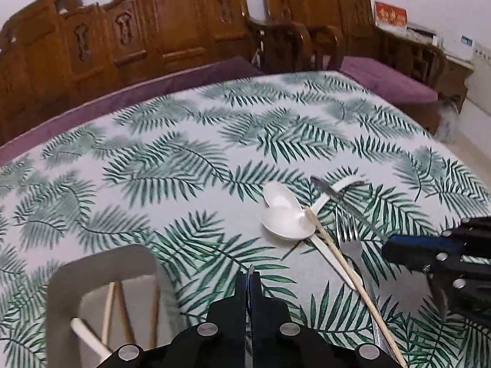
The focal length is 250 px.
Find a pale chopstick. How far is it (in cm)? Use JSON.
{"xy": [311, 216], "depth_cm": 26.8}
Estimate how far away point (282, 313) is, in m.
0.09
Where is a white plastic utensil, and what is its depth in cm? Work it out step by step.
Pixel: (288, 223)
Edge pixels: (261, 221), (314, 225)
Span in the image = √((314 − 261)² + (225 − 221)²) = 53 px
Actual span ≈ 5.7 cm
Distance = focal length × actual span / span in the image = 250 × 5.7 / 53 = 26.9 cm
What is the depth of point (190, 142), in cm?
40.3
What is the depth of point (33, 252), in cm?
26.8
